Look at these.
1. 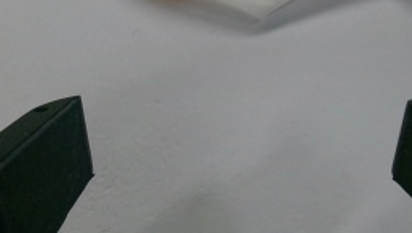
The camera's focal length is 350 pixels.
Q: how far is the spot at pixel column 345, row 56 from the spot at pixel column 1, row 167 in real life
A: Around 7.0 inches.
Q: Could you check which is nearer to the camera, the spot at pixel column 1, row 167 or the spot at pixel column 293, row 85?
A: The spot at pixel column 1, row 167 sits closer.
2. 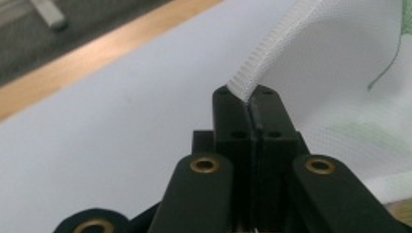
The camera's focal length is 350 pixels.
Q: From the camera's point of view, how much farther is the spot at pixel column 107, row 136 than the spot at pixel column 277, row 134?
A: The spot at pixel column 107, row 136 is 8.6 inches farther back.
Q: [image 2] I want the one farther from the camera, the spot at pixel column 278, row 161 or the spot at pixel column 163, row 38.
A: Farther: the spot at pixel column 163, row 38
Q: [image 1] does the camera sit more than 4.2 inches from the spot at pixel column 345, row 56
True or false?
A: true
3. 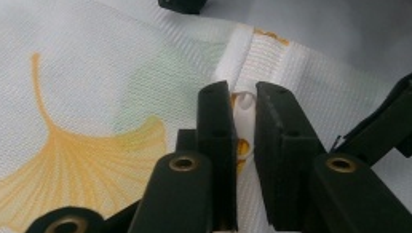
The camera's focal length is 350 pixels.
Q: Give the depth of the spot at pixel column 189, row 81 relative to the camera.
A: It's about 4.7 inches away.
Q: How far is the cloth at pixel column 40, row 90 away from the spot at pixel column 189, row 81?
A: I'd say 1.9 inches.
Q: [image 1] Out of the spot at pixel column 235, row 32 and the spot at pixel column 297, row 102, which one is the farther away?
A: The spot at pixel column 235, row 32 is the more distant one.
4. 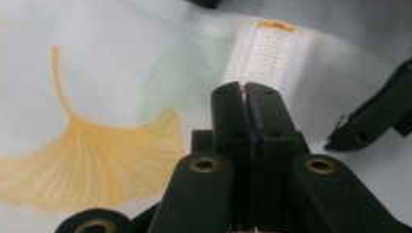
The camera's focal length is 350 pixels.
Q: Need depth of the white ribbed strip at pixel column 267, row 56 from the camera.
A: Somewhere near 4.9 inches.
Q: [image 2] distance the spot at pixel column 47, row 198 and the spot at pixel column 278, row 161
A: I'd say 9.6 inches.
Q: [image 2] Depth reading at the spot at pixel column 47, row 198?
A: Approximately 10.8 inches.
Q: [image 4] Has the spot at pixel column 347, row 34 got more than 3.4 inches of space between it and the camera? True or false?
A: true
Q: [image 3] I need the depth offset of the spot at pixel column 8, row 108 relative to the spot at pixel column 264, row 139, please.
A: The gap is 1.0 inches.
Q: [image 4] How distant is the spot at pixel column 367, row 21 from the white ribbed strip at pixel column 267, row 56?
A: 2.3 inches
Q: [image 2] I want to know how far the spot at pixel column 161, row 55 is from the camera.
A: The camera is 14.3 inches from the spot at pixel column 161, row 55.
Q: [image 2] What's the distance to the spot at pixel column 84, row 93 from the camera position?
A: Maybe 13.3 inches.
